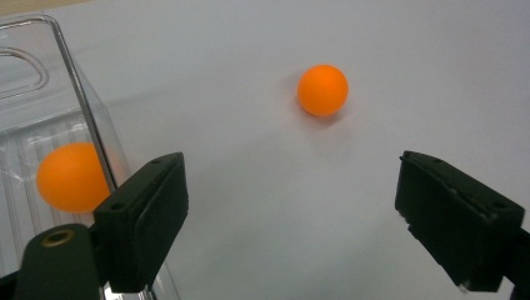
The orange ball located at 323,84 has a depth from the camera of 0.20 m.
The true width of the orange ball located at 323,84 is 0.04 m.
